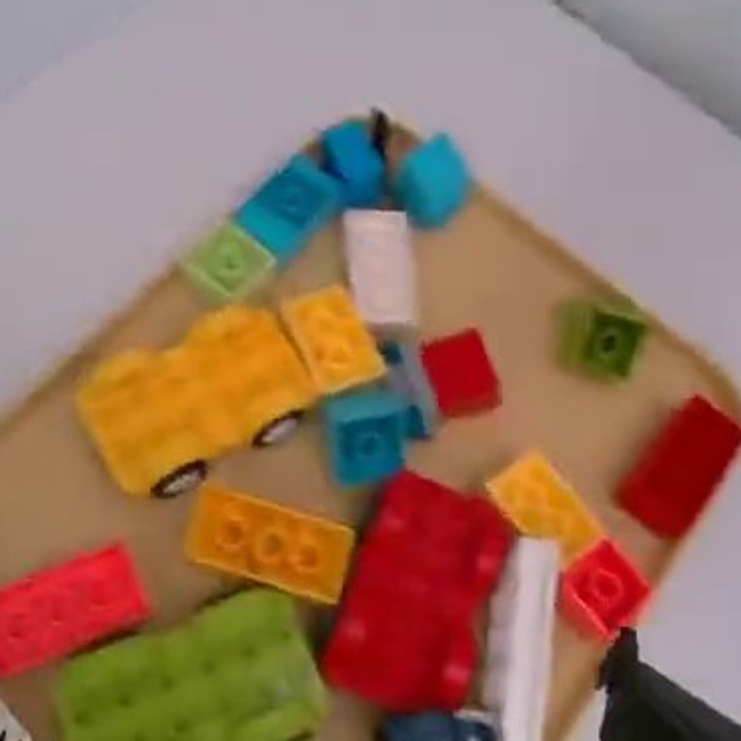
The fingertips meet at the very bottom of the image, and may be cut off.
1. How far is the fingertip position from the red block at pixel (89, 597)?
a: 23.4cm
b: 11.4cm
a
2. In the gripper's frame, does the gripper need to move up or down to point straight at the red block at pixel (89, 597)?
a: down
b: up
a
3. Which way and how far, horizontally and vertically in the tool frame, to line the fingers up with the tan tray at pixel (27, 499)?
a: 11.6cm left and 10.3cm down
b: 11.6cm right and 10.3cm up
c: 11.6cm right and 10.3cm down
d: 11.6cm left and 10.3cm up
a
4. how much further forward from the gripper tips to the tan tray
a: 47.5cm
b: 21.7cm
b
